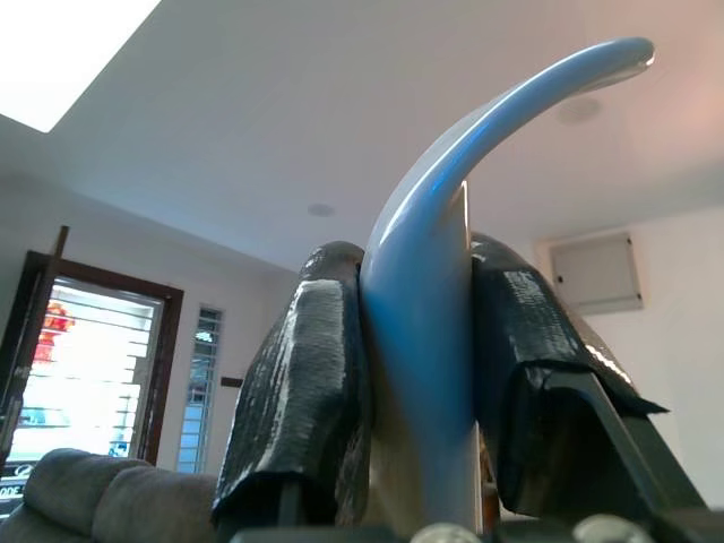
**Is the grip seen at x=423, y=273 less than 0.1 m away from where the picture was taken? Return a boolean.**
true

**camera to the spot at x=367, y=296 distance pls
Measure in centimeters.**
7.4 cm

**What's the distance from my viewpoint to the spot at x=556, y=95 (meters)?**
0.067 m

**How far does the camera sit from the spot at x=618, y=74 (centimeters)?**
6.8 cm

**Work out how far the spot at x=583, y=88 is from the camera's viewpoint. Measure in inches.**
2.7 in

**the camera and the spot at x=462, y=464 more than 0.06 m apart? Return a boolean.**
true

